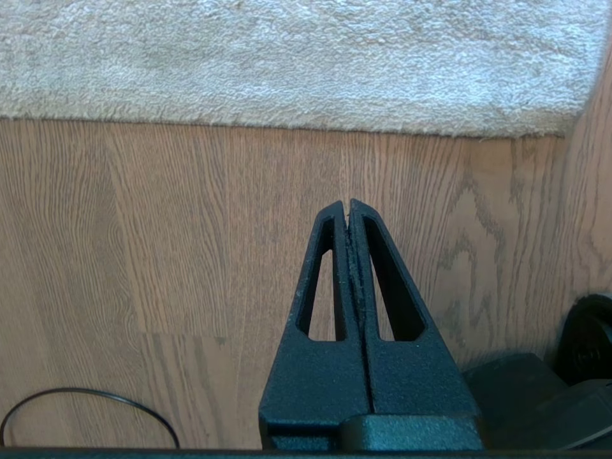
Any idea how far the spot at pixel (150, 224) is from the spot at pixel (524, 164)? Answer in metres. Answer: 0.429
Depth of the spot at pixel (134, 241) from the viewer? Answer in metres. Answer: 0.503
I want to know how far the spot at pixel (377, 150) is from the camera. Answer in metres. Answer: 0.446
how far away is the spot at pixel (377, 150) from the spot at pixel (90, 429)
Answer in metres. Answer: 0.605
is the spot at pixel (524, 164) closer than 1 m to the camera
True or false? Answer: True
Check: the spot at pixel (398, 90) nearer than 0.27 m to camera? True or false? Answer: False
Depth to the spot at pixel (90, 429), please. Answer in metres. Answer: 0.639
